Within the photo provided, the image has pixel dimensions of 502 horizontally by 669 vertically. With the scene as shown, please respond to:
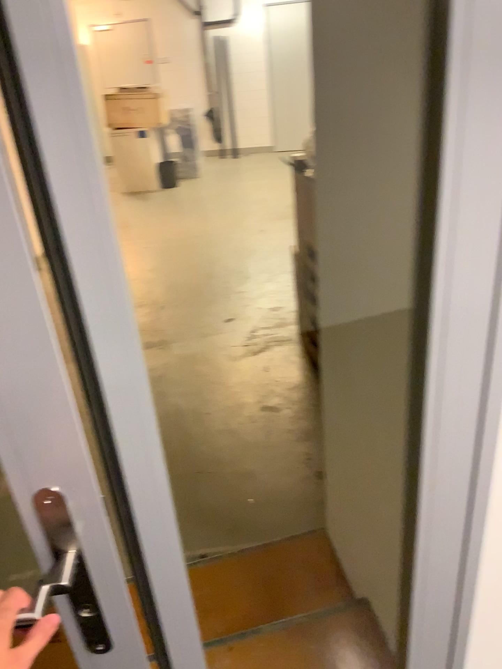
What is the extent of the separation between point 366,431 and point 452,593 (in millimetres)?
431

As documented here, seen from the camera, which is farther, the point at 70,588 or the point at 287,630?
the point at 287,630

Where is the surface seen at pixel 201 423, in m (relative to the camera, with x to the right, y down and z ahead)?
(-0.27, 0.53, 3.09)

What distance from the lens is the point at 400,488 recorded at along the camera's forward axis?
1.23 meters

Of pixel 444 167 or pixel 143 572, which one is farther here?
pixel 143 572

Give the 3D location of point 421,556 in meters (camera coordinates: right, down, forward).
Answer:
(0.33, 0.44, 1.06)

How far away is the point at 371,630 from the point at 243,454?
48.6 inches

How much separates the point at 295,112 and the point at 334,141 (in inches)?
66.9

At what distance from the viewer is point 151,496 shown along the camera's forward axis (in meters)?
0.83

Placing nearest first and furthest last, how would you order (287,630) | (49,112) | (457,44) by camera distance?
1. (49,112)
2. (457,44)
3. (287,630)

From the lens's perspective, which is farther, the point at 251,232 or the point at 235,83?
the point at 251,232

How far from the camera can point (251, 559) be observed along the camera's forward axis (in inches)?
84.6

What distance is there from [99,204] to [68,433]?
27 cm

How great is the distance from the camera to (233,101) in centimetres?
268

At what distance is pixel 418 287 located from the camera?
1094 millimetres

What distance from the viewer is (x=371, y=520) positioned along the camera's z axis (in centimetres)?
153

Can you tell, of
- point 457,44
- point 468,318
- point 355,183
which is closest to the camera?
point 457,44

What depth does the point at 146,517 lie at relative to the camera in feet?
2.74

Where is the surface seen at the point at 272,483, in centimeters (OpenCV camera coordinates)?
(10, 74, 262)

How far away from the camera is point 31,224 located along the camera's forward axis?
0.53 metres

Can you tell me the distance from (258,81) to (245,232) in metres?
0.75

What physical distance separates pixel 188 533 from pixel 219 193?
164 centimetres

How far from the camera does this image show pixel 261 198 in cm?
288
